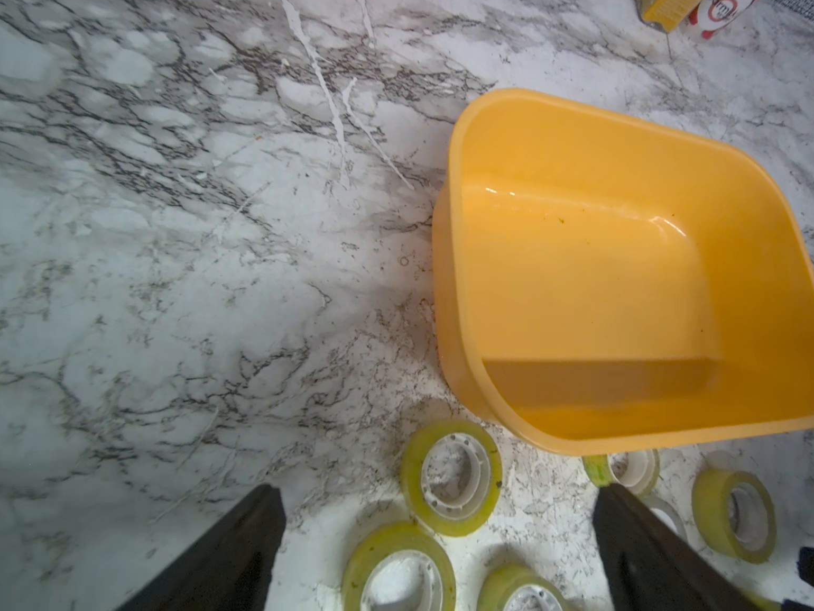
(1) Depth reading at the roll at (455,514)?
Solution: 0.160 m
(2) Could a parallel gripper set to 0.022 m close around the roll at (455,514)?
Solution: No
